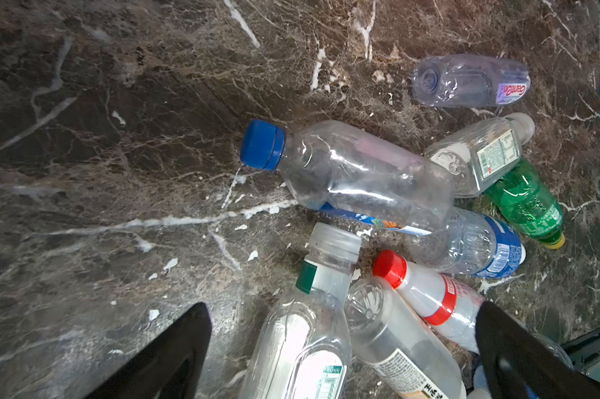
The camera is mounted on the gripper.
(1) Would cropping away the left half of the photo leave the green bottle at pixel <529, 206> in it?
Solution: yes
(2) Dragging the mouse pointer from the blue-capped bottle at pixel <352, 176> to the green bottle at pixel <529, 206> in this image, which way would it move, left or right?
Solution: right
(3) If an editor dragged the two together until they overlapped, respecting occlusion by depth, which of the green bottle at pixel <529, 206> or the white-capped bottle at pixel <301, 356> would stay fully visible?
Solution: the white-capped bottle
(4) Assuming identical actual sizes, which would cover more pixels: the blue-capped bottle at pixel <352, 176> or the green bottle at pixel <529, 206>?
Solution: the blue-capped bottle
